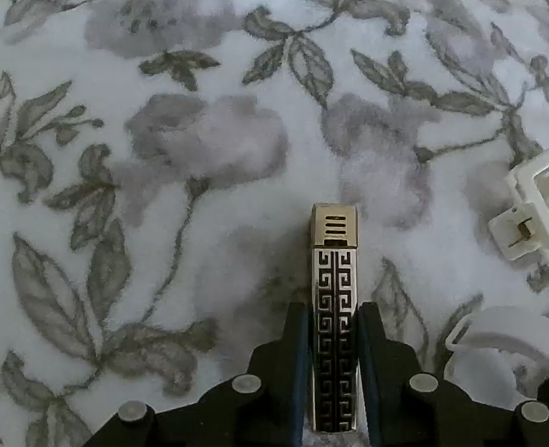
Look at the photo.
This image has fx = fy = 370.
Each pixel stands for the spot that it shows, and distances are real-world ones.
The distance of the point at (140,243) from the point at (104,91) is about 7 cm.
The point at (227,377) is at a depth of 12 cm.
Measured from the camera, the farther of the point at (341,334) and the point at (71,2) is the point at (71,2).
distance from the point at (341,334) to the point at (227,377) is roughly 4 cm
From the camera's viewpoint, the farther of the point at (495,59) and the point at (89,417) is the point at (495,59).
